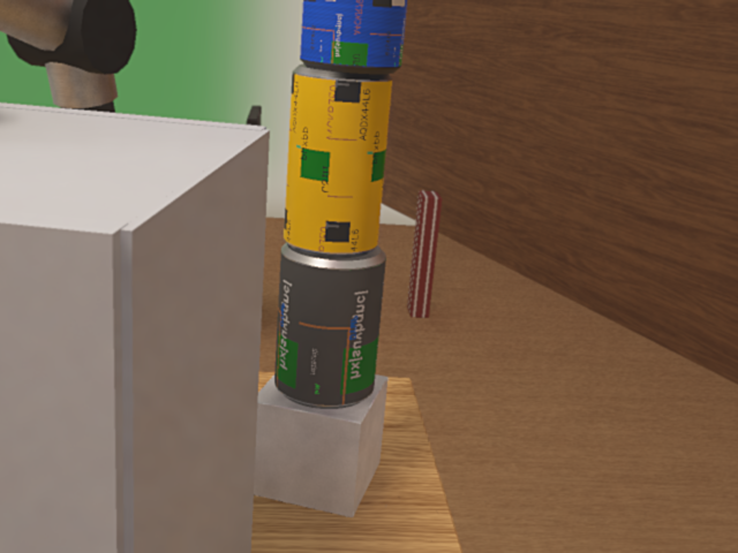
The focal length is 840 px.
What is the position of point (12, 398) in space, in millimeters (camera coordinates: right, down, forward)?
(-115, 39, 267)

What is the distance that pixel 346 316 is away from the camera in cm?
56.8

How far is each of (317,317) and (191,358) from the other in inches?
8.94

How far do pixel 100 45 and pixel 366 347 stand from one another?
1.311ft

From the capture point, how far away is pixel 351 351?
578 mm

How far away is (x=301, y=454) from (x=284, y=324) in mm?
95

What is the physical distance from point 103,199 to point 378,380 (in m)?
0.39

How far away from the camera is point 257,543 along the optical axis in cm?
56.4

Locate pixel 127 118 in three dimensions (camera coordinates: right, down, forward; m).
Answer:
(-0.133, -0.088, 0.460)

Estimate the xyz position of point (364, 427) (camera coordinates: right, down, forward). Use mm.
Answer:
(-3, 107, 593)

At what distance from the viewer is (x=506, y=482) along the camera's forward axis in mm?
2338

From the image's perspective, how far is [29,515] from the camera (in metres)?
0.28

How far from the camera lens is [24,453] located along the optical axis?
27.3cm

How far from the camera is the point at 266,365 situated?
2.93 m

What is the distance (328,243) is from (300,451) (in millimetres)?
153

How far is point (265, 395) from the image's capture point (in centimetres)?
60.3

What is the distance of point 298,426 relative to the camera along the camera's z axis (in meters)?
0.59

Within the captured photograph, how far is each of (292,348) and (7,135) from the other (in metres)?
0.26
